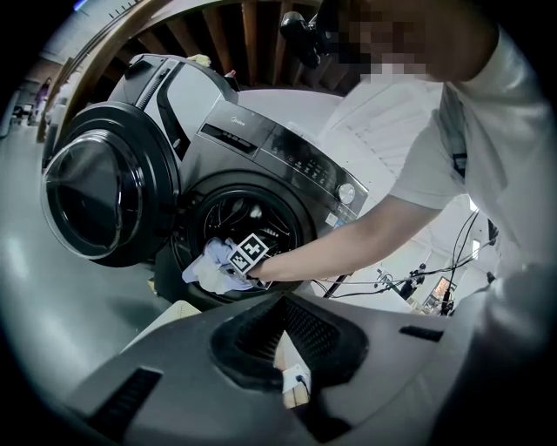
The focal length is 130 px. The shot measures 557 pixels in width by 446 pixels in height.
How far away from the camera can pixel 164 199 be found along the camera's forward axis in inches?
10.92

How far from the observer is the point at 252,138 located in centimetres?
32.2

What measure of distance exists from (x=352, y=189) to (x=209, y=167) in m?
0.438

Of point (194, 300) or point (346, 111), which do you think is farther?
point (346, 111)

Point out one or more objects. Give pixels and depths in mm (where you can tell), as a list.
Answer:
- blue garment (210, 265): 411 mm
- round glass door (95, 191)

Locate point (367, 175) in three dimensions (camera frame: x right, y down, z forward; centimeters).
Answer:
(246.8, -139.4, 320.6)

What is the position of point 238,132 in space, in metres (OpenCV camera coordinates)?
(-0.120, -0.257, 0.315)

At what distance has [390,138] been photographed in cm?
163.2

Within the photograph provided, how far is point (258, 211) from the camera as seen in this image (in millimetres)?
842

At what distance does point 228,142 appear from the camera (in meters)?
0.319

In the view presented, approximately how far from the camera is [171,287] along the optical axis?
1.429ft

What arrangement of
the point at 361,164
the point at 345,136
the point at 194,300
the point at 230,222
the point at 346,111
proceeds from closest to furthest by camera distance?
the point at 194,300
the point at 230,222
the point at 346,111
the point at 345,136
the point at 361,164

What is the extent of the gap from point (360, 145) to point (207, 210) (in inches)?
123.16

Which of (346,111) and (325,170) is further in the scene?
(346,111)

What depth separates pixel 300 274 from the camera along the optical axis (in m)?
0.284

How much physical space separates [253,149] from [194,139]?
0.619 feet

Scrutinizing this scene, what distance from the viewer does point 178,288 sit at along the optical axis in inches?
17.29

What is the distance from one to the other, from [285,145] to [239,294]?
1.787 feet
